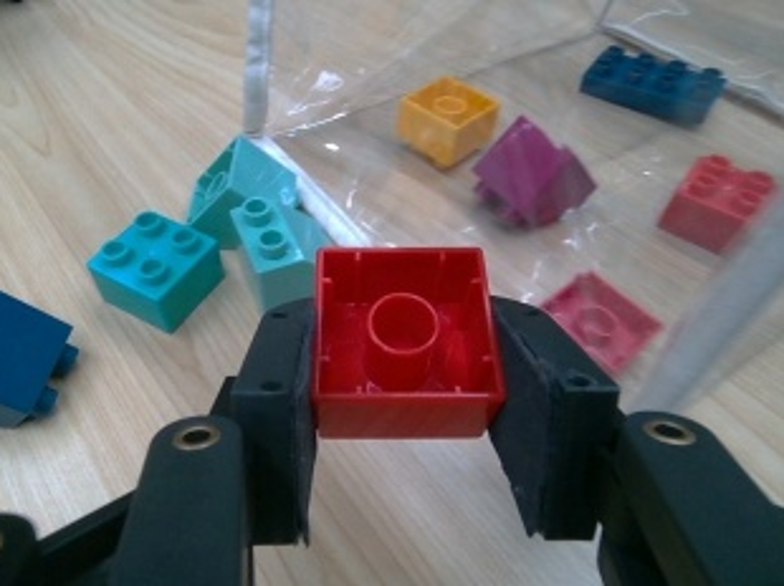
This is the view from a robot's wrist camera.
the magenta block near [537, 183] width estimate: 36 mm.
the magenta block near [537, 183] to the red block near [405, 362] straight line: 145 mm.
